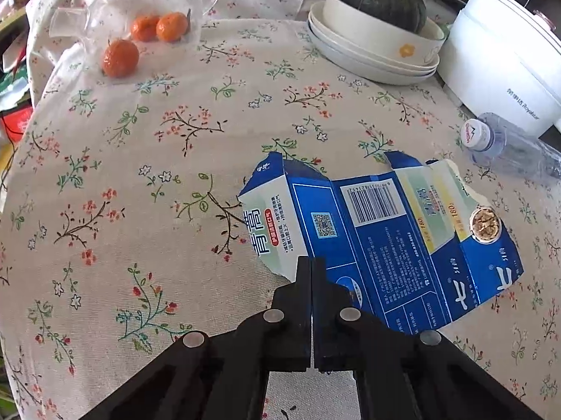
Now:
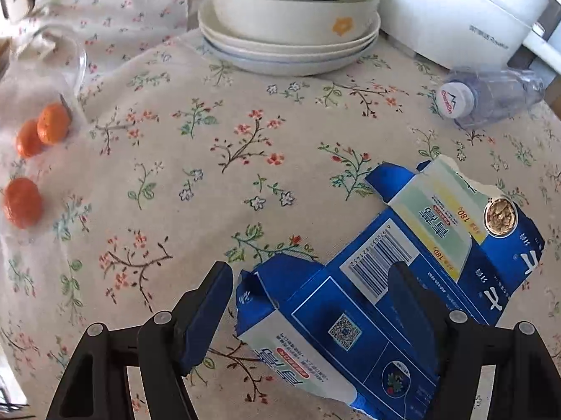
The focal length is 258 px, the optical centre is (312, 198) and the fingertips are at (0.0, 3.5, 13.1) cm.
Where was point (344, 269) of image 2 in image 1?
[343, 190]
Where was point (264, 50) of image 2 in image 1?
[346, 45]
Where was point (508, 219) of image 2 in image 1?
[491, 229]
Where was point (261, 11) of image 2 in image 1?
[355, 19]
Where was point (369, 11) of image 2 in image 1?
[431, 49]
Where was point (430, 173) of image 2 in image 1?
[435, 168]
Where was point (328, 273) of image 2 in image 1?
[330, 185]
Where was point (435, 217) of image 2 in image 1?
[428, 198]
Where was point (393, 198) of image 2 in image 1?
[399, 168]
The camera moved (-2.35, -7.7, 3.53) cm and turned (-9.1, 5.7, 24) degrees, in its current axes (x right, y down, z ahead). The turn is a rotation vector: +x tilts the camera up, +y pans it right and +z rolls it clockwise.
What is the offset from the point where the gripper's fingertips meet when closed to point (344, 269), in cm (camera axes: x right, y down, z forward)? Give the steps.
Match in image 1: (343, 190)
Lens distortion: small
With the camera's turn undone = (343, 190) rotated by (9.1, -5.7, -24) degrees = (304, 143)
Disparity in y = 143 - 269 = -126 px
Pixels from centre = 143 - 198 = -55 px
Depth = (focal length * move down - pixels from centre * move ahead) / disparity = (258 * (-7.7) - (-55) * 3.53) / (-126) = (-1986.6 - (-194.15)) / (-126) = -1792.45 / (-126) = 14.2 cm
Right of the camera ~ 1.9 cm
Down from the camera ~ 4.1 cm
From the fingertips = (right, down, depth) - fingertips = (1.9, 4.1, 14.2) - (0.0, 3.5, 13.1) = (1.9, 0.6, 1.1) cm
Between the fingers? maybe
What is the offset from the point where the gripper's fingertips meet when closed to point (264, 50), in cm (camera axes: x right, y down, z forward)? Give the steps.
Match in image 1: (346, 45)
Lens distortion: too large to triangulate
Depth ~ 16.9 cm
Right of the camera ~ -3.6 cm
Down from the camera ~ -11.2 cm
From the fingertips = (right, down, depth) - fingertips = (-3.6, -11.2, 16.9) - (0.0, 3.5, 13.1) = (-3.6, -14.7, 3.8) cm
Between the fingers? no
